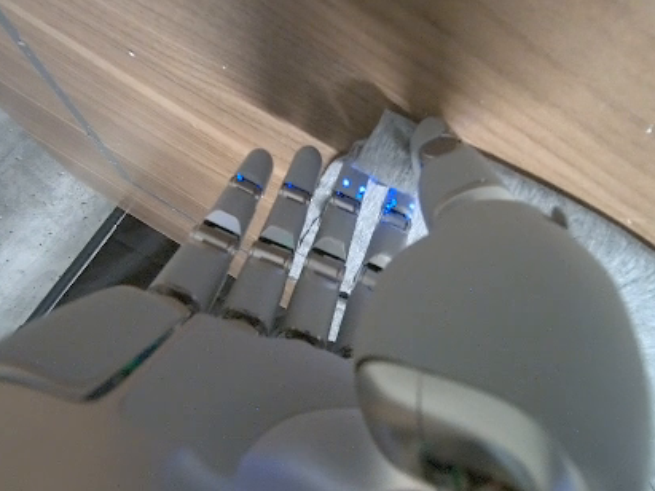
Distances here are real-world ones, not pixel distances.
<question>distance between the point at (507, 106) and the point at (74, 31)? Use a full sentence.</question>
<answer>The distance from the point at (507, 106) to the point at (74, 31) is 21.6 centimetres.</answer>
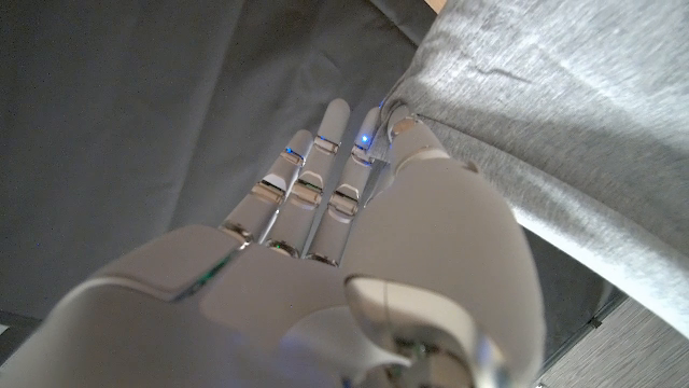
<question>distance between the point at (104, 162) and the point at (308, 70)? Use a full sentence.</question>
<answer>The distance from the point at (104, 162) to the point at (308, 70) is 33.5 centimetres.</answer>
